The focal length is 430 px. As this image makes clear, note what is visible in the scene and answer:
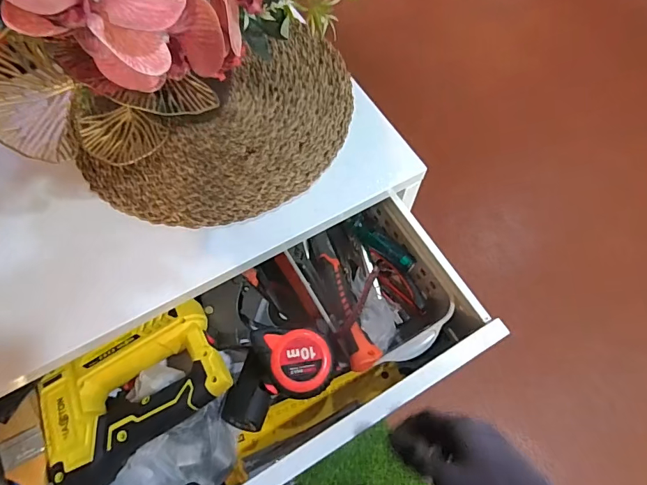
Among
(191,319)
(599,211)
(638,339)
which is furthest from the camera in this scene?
(599,211)

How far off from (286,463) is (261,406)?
0.076 m

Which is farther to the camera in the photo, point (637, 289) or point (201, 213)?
point (637, 289)

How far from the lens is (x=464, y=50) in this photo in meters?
2.097

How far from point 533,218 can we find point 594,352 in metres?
0.655

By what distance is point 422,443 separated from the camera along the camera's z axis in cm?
36.6

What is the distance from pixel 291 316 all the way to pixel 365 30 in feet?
6.261

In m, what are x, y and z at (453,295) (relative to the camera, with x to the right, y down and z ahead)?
(0.152, 0.062, 0.507)

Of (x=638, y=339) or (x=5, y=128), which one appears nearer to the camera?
(x=5, y=128)

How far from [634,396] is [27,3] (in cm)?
194.5

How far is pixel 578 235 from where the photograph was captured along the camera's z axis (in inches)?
75.48

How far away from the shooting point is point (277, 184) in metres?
0.493

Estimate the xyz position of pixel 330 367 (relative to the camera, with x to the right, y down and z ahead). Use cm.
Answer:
(0.8, 13.9, 47.7)

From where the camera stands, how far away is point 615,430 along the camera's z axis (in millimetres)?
1554

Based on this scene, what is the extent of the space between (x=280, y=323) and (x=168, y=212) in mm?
192

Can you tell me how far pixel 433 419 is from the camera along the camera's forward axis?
1.230 feet

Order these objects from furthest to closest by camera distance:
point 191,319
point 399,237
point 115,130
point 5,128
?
point 399,237 > point 191,319 > point 115,130 > point 5,128

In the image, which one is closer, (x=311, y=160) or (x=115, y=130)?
(x=115, y=130)

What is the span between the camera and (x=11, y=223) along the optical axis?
47.4cm

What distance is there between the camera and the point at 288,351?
1.555 ft

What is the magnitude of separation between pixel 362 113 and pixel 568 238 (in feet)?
5.629

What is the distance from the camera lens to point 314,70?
0.569 m

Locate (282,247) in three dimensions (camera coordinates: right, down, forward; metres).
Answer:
(-0.047, 0.006, 0.488)
